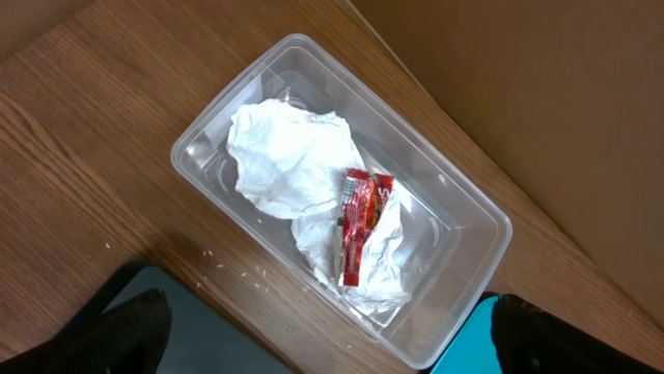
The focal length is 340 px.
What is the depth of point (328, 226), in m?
0.395
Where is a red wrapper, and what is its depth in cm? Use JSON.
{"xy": [367, 187], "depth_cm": 39.9}
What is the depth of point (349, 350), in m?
0.403
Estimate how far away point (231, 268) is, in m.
0.387
